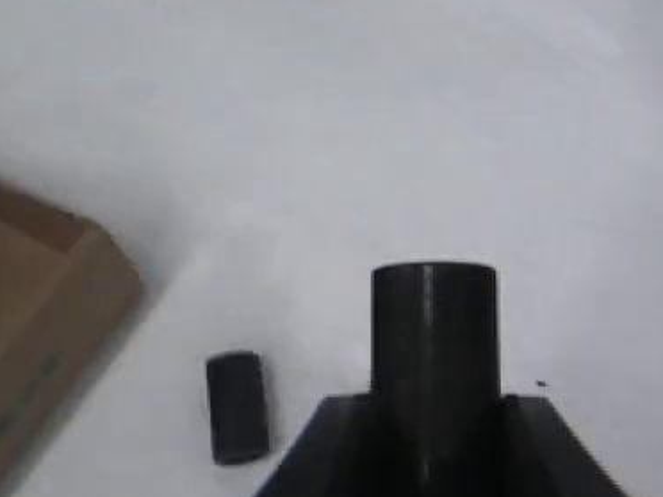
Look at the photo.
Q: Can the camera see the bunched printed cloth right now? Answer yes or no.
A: No.
Q: Find a black sleeve and give the pixel. It may not be in the frame, in which case answer n/a.
A: (433,346)
Q: Give the 3D distance separating the spot at pixel (330,223) and the spot at pixel (344,145).
A: ~3.3 cm.
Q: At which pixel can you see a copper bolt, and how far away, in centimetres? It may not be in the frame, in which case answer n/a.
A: n/a
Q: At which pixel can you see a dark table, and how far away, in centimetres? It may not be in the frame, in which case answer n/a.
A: n/a
